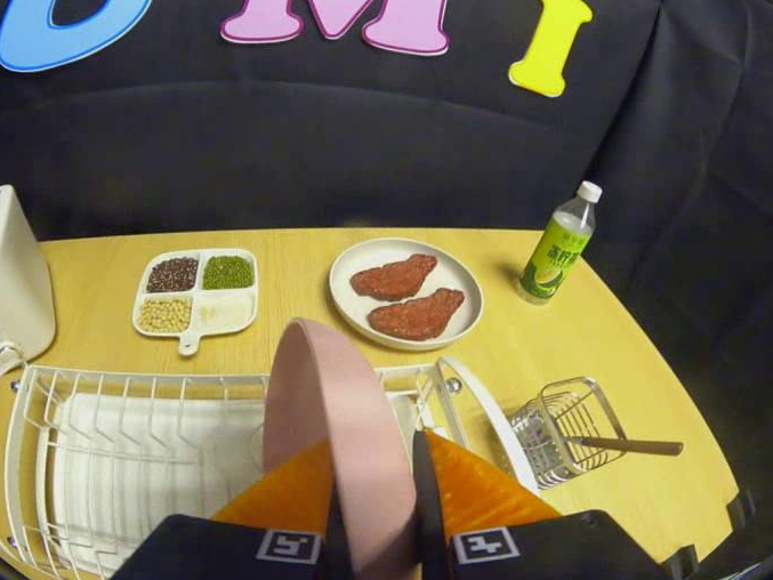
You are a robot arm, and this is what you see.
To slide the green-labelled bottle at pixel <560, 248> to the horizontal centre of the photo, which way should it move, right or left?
left
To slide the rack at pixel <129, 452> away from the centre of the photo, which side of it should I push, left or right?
right
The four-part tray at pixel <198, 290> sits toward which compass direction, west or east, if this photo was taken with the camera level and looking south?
east
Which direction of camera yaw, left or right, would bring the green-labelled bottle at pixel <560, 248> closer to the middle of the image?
right
